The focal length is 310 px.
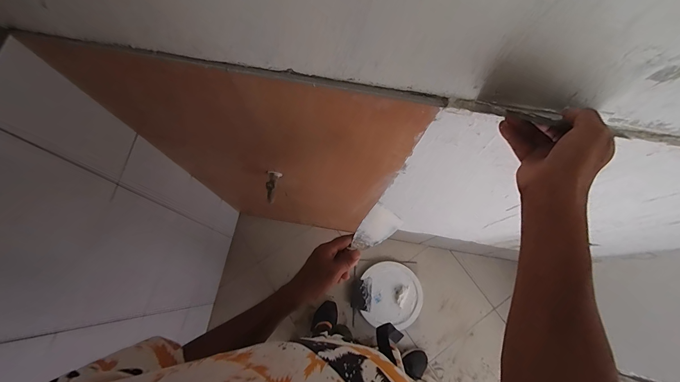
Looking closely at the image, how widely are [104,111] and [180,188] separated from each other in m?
0.392

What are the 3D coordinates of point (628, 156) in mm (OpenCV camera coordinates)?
(436, -53, 468)

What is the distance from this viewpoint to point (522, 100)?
1.343ft

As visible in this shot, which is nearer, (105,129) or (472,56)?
(472,56)

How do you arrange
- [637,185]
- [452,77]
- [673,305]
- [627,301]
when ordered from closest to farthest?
[452,77] < [637,185] < [673,305] < [627,301]

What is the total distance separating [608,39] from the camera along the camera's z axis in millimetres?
301

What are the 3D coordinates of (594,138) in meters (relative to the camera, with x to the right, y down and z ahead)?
(0.235, -0.049, 0.286)

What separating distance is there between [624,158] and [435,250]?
4.042ft

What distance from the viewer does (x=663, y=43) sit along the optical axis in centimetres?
29.0

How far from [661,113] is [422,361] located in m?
1.406

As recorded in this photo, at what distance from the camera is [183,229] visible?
107.2 centimetres

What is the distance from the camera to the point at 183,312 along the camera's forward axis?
1.172 metres

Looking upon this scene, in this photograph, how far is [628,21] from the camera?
0.917 feet

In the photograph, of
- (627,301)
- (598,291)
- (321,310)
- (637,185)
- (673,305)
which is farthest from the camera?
(321,310)

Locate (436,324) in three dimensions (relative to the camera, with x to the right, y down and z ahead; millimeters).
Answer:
(489, 678, 1571)

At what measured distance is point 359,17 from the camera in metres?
0.317

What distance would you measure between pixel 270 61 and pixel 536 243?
37.6 cm

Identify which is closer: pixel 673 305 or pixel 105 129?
pixel 105 129

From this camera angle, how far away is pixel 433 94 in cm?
42.3

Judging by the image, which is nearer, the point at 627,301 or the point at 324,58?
the point at 324,58

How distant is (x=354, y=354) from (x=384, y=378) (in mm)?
45

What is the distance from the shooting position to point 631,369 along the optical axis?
996 millimetres

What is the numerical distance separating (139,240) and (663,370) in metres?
1.582
